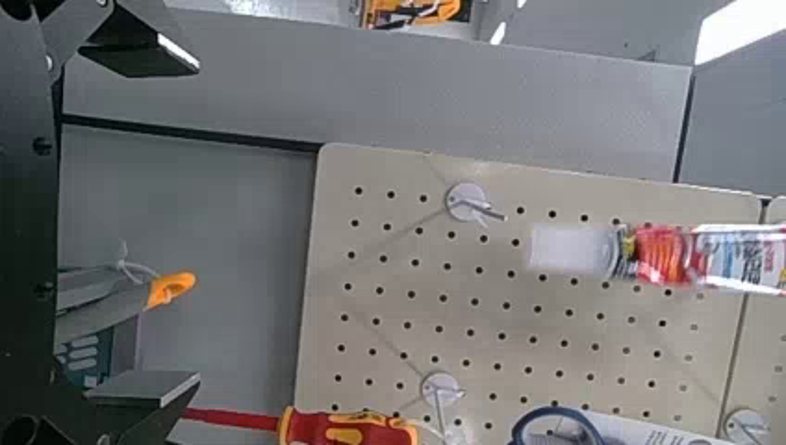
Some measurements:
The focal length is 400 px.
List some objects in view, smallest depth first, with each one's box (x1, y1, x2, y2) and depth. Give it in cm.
white pegboard hook: [445, 182, 506, 228], 35.4 cm
beige pegboard: [297, 145, 760, 443], 36.2 cm
white pegboard hook: [421, 373, 465, 445], 36.7 cm

